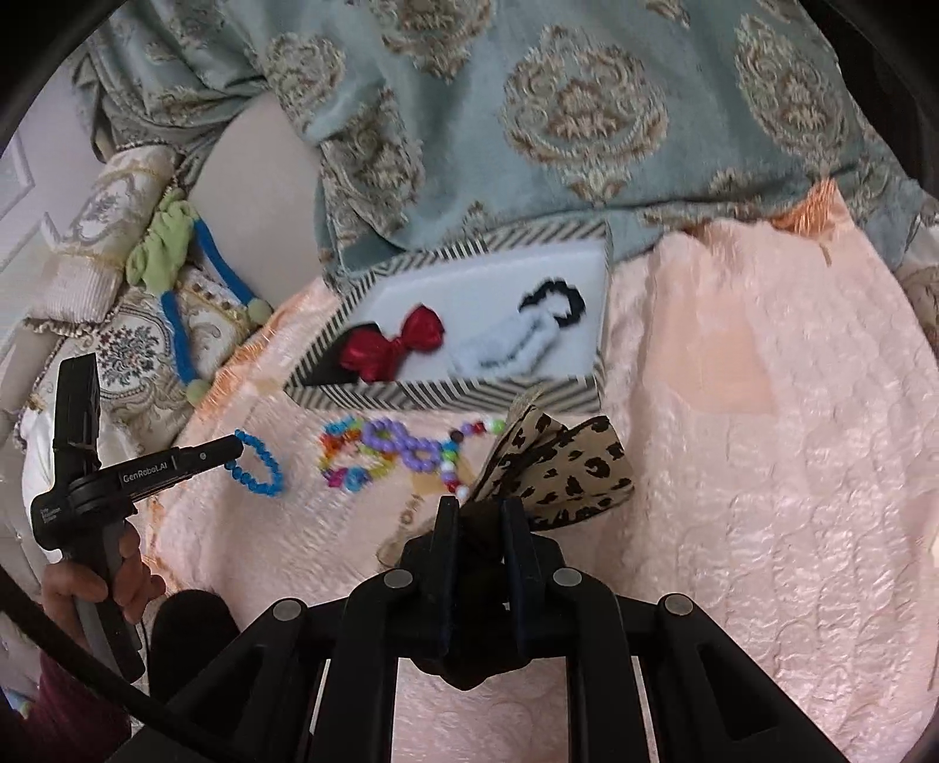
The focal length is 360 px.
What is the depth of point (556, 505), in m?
0.15
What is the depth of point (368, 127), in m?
0.40
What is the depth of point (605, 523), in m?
0.18
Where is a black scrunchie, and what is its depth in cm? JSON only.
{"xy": [552, 287], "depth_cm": 32.6}
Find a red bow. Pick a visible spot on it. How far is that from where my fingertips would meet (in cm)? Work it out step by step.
Where the fingertips would meet: pixel (475, 516), depth ≈ 12.9 cm
Red bow: pixel (373, 356), depth ≈ 34.9 cm
Forward = object depth - fingertip depth = 34.9 - 12.9 = 22.0 cm
Right of the fingertips ≈ -10.0 cm
Down from the fingertips ≈ -9.7 cm
Total distance = √(forward² + right² + down²) = √(22.0² + (-10.0)² + (-9.7)²) = 26.0 cm
